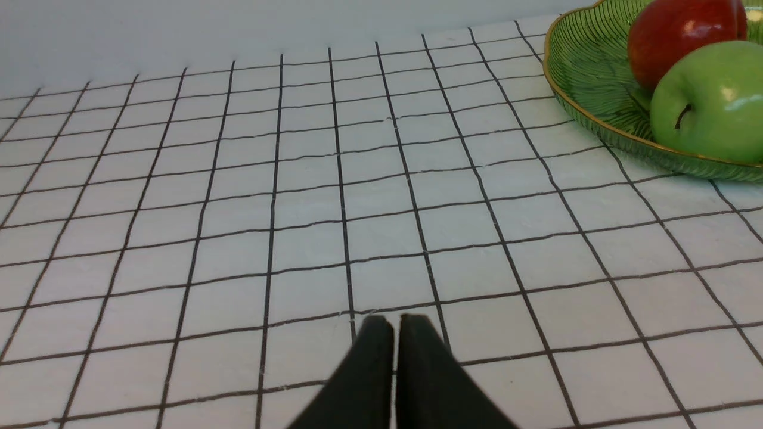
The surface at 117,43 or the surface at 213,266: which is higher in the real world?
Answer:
It's the surface at 117,43.
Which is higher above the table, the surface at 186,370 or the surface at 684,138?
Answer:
It's the surface at 684,138.
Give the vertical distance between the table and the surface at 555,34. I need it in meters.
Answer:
It's 0.043 metres up.
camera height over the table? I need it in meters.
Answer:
It's 0.248 metres up.
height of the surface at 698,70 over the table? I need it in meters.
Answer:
Its height is 0.074 metres.
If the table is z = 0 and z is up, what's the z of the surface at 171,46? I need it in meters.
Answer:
It's 0.025 metres up.
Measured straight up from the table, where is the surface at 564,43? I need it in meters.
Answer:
Its height is 0.034 metres.
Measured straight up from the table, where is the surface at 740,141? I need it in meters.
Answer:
Its height is 0.045 metres.
